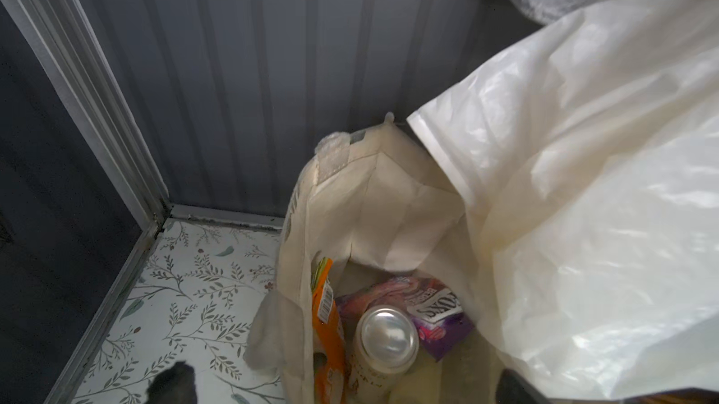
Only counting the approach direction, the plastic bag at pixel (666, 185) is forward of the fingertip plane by 3.9 centimeters.
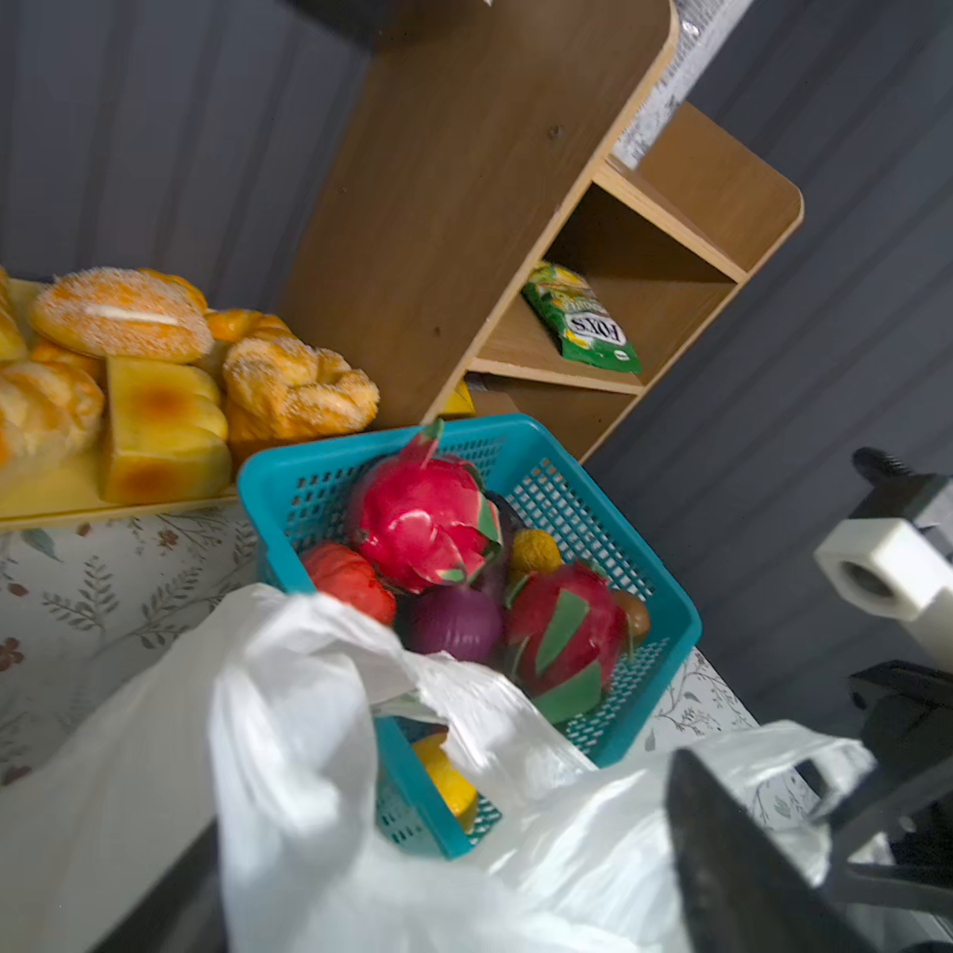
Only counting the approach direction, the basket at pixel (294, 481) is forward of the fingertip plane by 24.5 centimeters.
